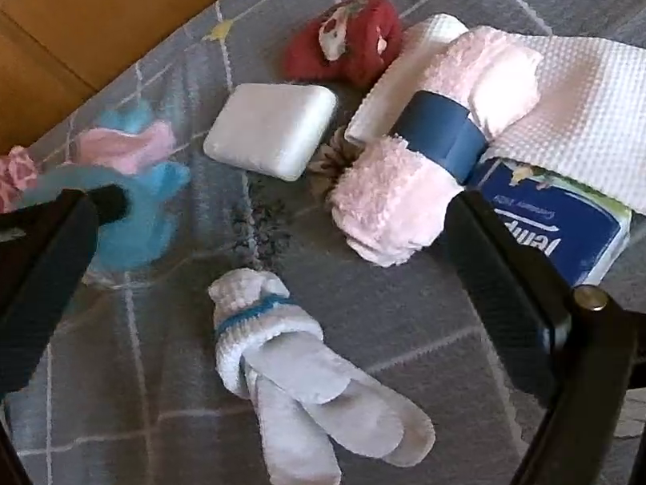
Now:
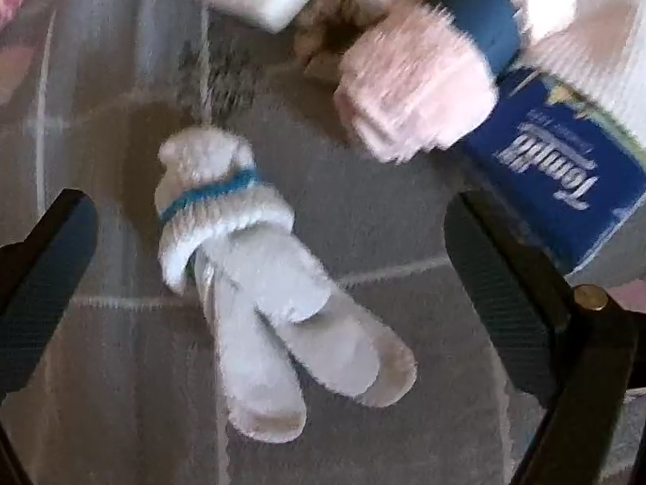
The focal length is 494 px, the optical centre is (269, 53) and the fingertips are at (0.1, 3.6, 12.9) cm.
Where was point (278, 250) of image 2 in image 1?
[302, 351]
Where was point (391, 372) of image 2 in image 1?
[415, 435]
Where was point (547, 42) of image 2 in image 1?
[511, 129]
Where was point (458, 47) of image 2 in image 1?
[413, 164]
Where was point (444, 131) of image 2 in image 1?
[417, 235]
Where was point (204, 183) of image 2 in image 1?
[240, 309]
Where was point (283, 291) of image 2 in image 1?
[309, 381]
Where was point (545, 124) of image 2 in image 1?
[508, 204]
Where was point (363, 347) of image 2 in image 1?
[386, 418]
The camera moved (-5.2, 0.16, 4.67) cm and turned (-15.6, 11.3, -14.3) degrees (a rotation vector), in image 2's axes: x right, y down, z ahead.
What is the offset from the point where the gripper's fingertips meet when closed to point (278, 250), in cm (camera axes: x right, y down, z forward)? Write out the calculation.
In image 1: (302, 351)
Lens distortion: noticeable, but triangulation still works here
Without the rotation = (302, 351) rotated by (15.6, -11.3, 14.3) degrees = (154, 182)
Shift in x = 154 − 278 = -124 px
Pixels from centre = 154 − 269 = -115 px
Depth = (focal length × move right − pixels from centre × move ahead) ÷ shift = (494 × (-5.2) − (-115) × 4.67) ÷ (-124) = (-2568.8 − (-537.05)) ÷ (-124) = -2031.75 ÷ (-124) = 16.4 cm
Right of the camera ≈ 0.3 cm
Down from the camera ≈ 6.9 cm
Offset = (right, down, depth) − fingertips = (0.3, 6.9, 16.4) − (0.1, 3.6, 12.9) = (0.2, 3.3, 3.5) cm
Between the fingers? no
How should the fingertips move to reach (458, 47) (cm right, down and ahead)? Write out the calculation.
In image 1: (413, 164)
Lens distortion: small
Without the rotation = (413, 164) rotated by (15.6, -11.3, 14.3) degrees = (296, 46)
Shift in x = 296 − 458 = -162 px
Pixels from centre = 296 − 269 = 27 px
Depth = (focal length × move right − pixels from centre × move ahead) ÷ shift = (494 × (-5.2) − 27 × 4.67) ÷ (-162) = (-2568.8 − 126.09) ÷ (-162) = -2694.89 ÷ (-162) = 16.6 cm
Right of the camera ≈ 6.7 cm
Down from the camera ≈ -0.2 cm
Offset = (right, down, depth) − fingertips = (6.7, -0.2, 16.6) − (0.1, 3.6, 12.9) = (6.6, -3.8, 3.7) cm
Between the fingers? no
